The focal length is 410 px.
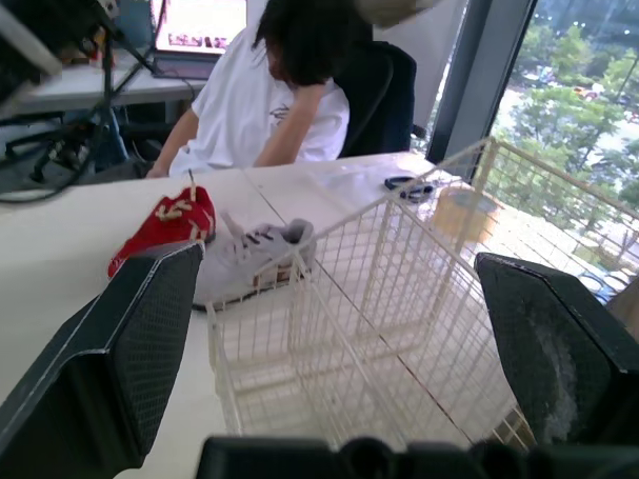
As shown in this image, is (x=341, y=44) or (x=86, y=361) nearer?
(x=86, y=361)

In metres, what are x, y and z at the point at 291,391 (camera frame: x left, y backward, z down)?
(0.025, -0.351, 0.130)

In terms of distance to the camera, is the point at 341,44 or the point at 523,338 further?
the point at 341,44

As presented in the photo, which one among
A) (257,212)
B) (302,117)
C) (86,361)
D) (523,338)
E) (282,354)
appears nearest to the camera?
(86,361)

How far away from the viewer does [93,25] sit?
26.3cm

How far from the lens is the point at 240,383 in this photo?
0.35 m

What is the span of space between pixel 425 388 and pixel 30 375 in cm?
34.9

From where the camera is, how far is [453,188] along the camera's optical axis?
1.918 feet

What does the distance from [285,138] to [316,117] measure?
0.333ft

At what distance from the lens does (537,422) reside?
0.245ft

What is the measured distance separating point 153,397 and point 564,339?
71 millimetres

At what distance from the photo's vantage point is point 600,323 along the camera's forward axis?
6.5cm

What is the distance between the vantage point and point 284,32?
803 millimetres

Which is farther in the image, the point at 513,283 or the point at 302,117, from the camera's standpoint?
the point at 302,117

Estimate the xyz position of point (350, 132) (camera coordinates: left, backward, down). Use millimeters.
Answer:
(-75, -1026, -268)

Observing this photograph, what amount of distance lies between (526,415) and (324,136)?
3.085 feet

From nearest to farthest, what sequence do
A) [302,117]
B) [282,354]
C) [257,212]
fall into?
1. [282,354]
2. [257,212]
3. [302,117]

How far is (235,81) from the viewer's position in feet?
3.05

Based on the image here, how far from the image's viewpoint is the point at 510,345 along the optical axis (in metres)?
0.09

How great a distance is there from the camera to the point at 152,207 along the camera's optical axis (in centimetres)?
59.6

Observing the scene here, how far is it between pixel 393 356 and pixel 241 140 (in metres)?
0.71

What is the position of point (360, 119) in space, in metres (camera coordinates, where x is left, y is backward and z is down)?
(-0.099, -1.008, -0.294)

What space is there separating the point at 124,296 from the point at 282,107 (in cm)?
92.4
